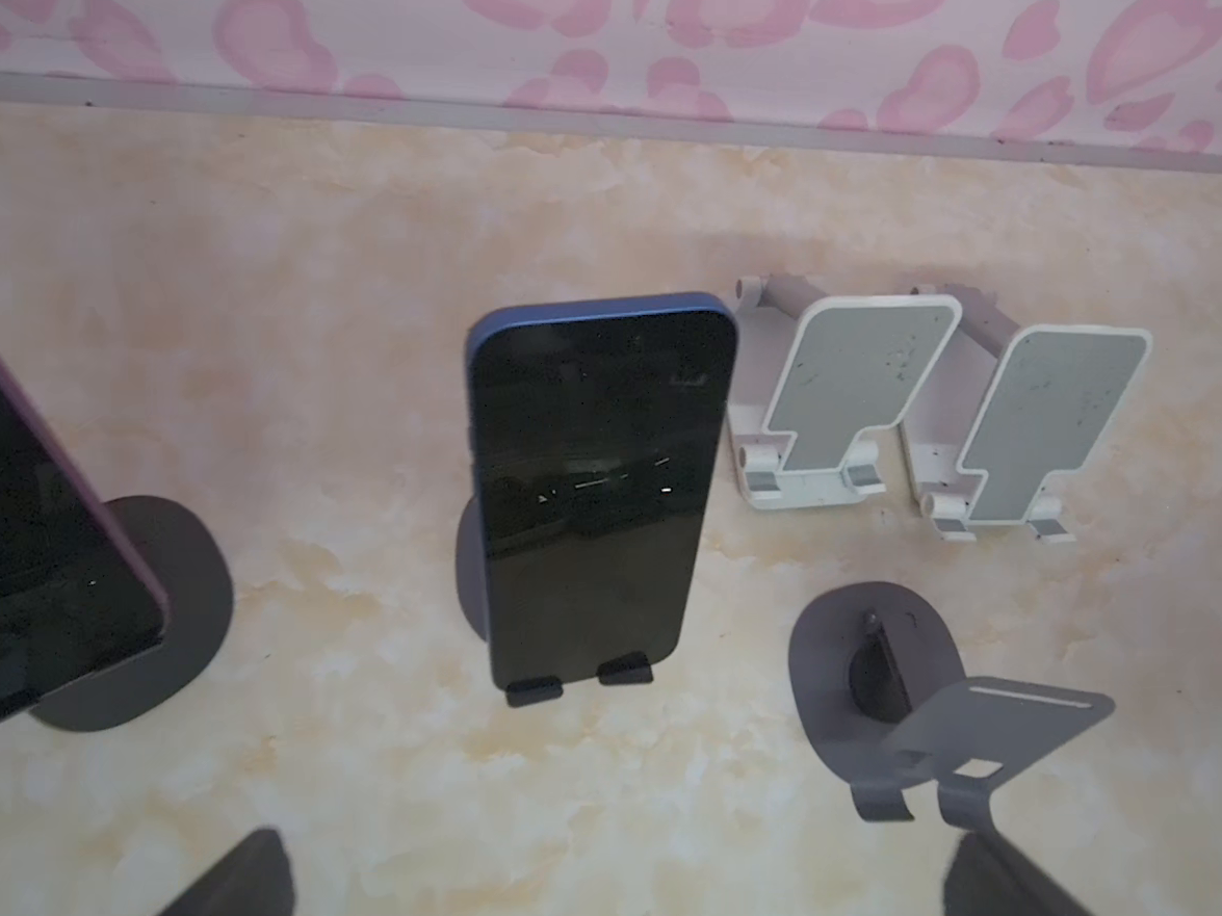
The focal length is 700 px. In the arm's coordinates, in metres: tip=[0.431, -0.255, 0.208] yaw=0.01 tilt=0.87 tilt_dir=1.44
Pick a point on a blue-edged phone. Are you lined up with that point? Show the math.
Blue-edged phone: at (595, 497)
Spot straight below the gripper: (527, 817)
Error right in the image: about 0.010 m
Error up in the image: about 0.083 m
Image right, in the arm's axes = (cos(yaw), sin(yaw)) = (cos(0.01), sin(0.01)) = (1.000, 0.010)
Image up, in the arm's axes = (-sin(yaw), cos(yaw)) = (-0.010, 1.000)
Move = error right * image right + error up * image up = 0.010 * (1.000, 0.010) + 0.083 * (-0.010, 1.000) = (0.009, 0.083) m
New position = tip + move = (0.431, -0.255) + (0.009, 0.083) = (0.440, -0.172) m
Length of the move = sqrt(0.009^2 + 0.083^2) = 0.083 m
Lined up (within 0.02 m)? 0.083 >= 0.02, so no
